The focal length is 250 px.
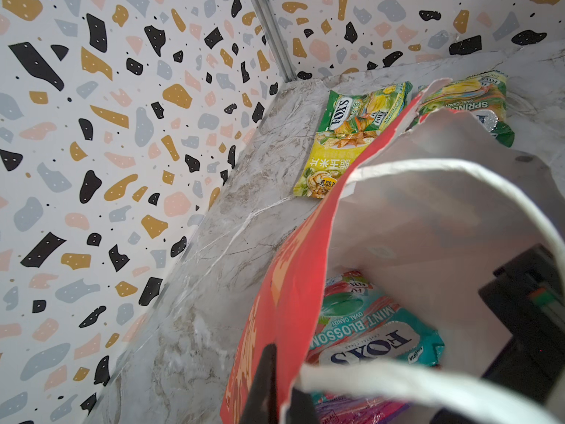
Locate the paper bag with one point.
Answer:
[289, 294]

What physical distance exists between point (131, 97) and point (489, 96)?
58.3 centimetres

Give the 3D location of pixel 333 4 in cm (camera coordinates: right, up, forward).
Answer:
(11.9, 44.9, 59.0)

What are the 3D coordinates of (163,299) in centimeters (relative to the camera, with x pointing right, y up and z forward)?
(-23.6, -16.3, 48.6)

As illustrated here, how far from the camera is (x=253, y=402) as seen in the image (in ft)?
0.212

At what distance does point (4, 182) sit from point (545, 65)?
82.3cm

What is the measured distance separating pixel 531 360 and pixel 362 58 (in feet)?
2.320

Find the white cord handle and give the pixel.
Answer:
(431,164)

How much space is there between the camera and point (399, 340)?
0.222 metres

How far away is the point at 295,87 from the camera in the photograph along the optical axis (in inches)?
27.23

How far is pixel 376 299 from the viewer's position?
0.263m

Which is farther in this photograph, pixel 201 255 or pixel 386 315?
pixel 201 255

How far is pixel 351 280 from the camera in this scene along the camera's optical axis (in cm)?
29.5

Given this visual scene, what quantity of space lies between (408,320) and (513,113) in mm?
370

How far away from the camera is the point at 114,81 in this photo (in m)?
0.418

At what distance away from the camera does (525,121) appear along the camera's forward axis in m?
0.374

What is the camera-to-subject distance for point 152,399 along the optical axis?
1.265 feet

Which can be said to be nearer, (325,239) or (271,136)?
(325,239)

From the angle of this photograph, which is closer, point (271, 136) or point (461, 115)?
point (461, 115)
